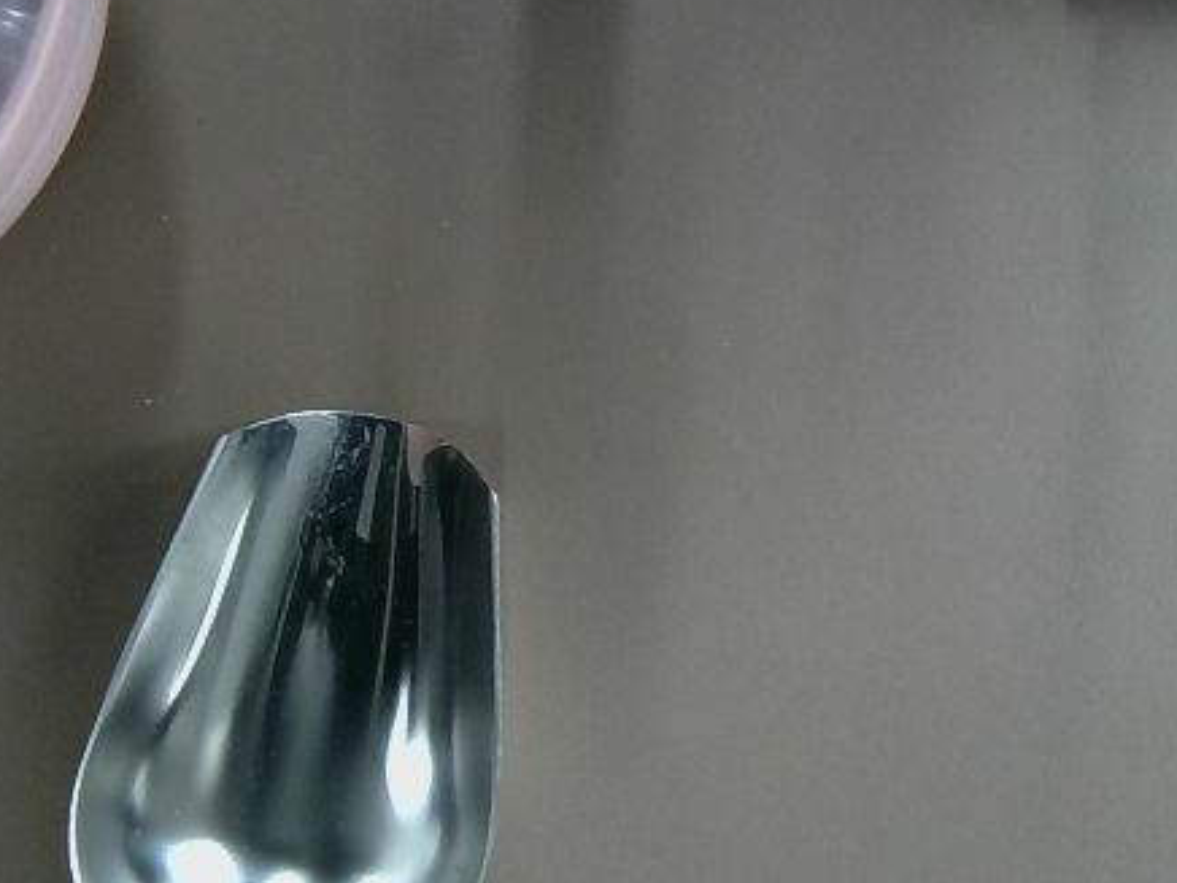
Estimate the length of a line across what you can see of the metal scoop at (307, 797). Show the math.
Actual size: about 9.7 cm
Edge pixels: (99, 722), (485, 861)
Size in the image = sqrt((485 - 99)^2 + (861 - 722)^2) = 410 px
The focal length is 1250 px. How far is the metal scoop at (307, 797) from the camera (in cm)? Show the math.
Distance = focal length * actual size / size in the image = 1250 * 9.7 / 410 = 29.6 cm
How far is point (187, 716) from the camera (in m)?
0.300
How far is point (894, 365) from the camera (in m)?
0.332
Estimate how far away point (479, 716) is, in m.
0.314
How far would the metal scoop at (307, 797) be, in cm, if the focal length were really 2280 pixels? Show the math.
Distance = focal length * actual size / size in the image = 2280 * 9.7 / 410 = 53.9 cm
